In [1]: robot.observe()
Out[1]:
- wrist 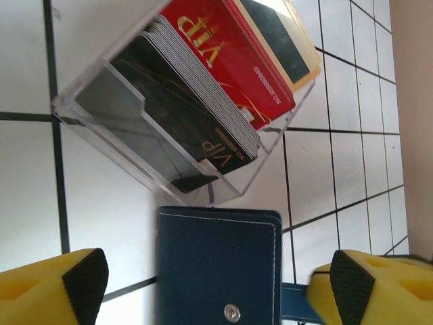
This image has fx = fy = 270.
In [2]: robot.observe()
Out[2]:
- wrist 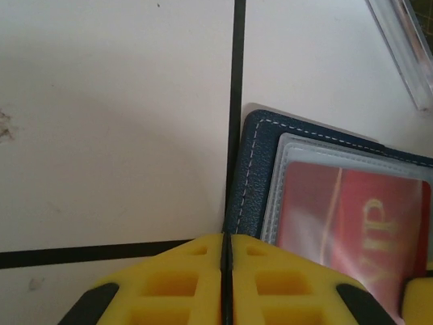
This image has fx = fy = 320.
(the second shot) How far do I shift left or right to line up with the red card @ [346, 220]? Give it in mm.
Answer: 38 mm to the right.
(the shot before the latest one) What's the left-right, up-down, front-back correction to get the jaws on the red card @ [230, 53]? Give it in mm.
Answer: 6 mm to the right; 62 mm up; 86 mm forward.
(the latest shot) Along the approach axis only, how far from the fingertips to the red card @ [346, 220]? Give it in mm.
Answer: 10 mm.
